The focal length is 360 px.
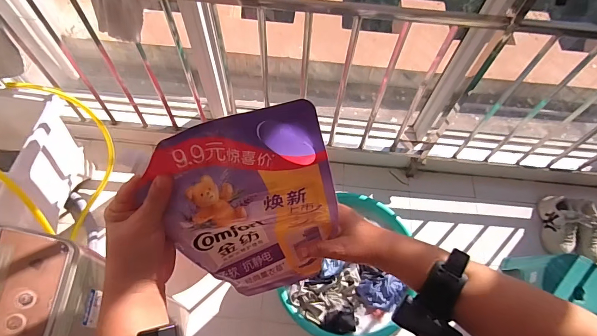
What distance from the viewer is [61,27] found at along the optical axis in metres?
1.759

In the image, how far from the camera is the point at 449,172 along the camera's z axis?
158.6 centimetres

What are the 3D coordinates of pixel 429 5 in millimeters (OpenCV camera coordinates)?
(729, -902, 1982)

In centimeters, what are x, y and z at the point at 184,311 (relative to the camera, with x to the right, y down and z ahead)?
(-41.8, 52.5, 130.8)

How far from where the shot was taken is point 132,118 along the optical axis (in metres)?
1.516

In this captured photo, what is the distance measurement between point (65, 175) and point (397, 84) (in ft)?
5.202

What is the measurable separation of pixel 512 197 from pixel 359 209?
771 mm

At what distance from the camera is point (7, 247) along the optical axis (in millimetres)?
549

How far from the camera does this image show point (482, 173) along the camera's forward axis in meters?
1.581

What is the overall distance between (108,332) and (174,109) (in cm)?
126.7

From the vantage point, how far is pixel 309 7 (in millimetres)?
1889

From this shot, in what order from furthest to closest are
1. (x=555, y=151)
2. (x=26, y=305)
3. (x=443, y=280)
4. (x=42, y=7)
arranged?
(x=42, y=7) > (x=555, y=151) > (x=26, y=305) > (x=443, y=280)

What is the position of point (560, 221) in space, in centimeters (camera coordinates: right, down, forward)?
(107.2, 21.7, 145.7)

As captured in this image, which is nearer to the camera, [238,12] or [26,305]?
[26,305]

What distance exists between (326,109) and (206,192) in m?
1.527

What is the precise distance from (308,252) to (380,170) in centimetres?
127.6

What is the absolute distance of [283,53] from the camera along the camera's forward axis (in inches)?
72.64

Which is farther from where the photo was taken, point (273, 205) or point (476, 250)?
point (476, 250)

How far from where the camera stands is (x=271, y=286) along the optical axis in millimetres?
463

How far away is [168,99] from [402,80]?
3.882ft

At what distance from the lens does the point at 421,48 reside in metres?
1.825

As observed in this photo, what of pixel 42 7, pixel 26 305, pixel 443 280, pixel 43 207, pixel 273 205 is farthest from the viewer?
pixel 42 7

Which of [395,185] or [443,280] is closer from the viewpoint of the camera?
[443,280]
